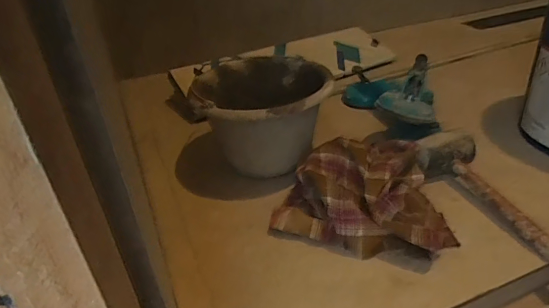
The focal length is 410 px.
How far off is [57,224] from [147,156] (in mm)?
761

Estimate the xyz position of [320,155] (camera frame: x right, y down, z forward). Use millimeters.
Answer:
(72, 3, 638)

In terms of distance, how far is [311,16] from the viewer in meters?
1.695

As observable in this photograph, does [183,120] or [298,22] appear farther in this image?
[298,22]

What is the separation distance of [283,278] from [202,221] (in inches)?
7.38

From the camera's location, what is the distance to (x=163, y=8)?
1325 mm

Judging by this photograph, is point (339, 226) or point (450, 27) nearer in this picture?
point (339, 226)

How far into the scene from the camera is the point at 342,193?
59.8 centimetres

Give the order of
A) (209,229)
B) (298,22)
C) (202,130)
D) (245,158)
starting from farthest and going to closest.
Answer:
1. (298,22)
2. (202,130)
3. (245,158)
4. (209,229)

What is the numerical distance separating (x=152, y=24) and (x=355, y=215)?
1099 mm

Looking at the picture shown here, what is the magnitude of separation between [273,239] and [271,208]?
2.72 inches

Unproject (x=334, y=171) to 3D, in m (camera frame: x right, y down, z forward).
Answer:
(0.093, 0.028, 0.626)

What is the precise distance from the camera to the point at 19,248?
11.8 cm

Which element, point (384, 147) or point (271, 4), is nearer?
point (384, 147)

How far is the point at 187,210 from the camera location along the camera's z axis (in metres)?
0.699

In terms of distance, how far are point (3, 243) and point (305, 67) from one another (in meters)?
0.724

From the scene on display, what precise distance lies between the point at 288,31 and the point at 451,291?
1533 mm

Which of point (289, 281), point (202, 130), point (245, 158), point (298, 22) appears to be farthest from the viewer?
point (298, 22)

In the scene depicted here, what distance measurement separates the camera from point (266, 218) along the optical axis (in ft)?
2.173

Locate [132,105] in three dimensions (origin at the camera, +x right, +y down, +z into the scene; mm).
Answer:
(-362, -124, 1031)

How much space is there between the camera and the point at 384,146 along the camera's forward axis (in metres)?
0.717

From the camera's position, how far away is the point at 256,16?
163.8 cm

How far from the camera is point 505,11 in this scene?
4.901ft
